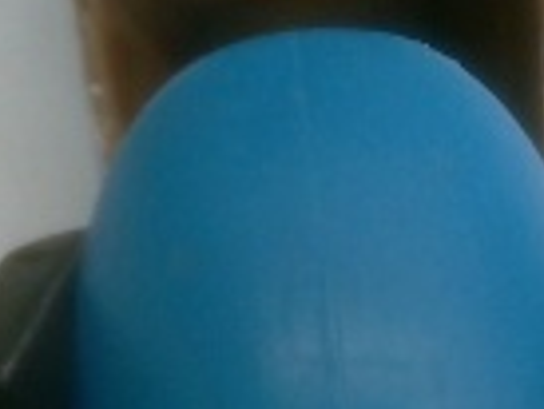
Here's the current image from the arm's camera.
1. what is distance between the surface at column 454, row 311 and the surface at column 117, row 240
Roughly 3.5 cm in a straight line.
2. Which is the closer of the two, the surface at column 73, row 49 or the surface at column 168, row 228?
The surface at column 168, row 228.
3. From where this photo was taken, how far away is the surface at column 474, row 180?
Approximately 8.8 cm.
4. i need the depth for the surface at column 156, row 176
The depth is 9.0 cm.
